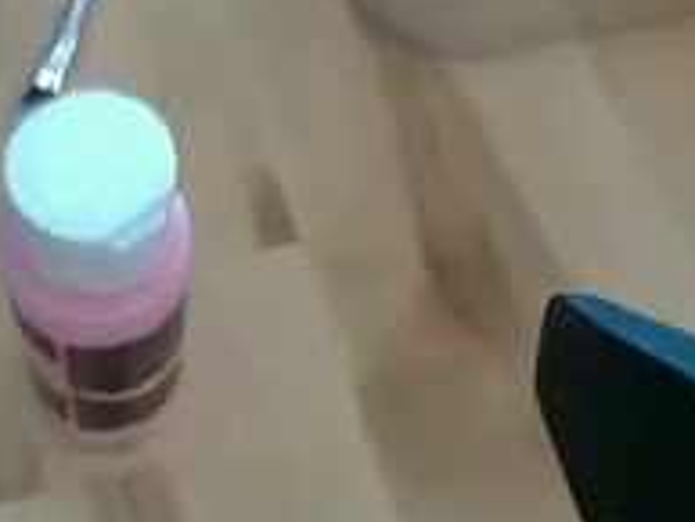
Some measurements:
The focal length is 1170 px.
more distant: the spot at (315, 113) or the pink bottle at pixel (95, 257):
the spot at (315, 113)
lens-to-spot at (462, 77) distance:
12.3 in
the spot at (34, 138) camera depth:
6.8 in
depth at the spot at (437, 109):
12.1 in
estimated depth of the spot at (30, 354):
8.5 in
